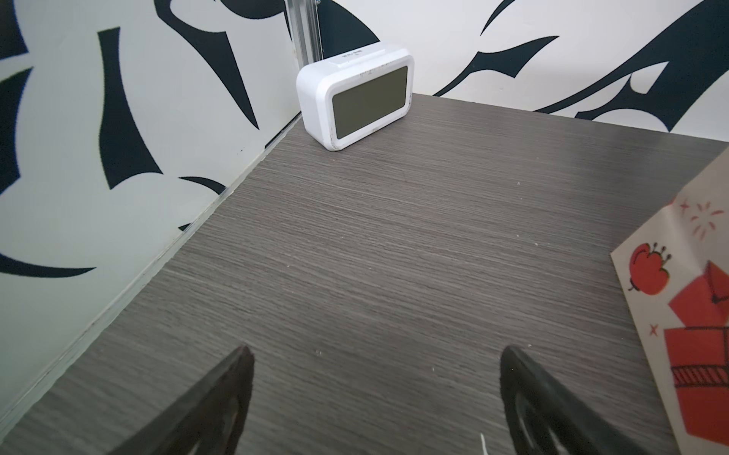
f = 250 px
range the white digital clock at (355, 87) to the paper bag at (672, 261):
26.9 centimeters
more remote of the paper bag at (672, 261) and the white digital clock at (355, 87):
The white digital clock
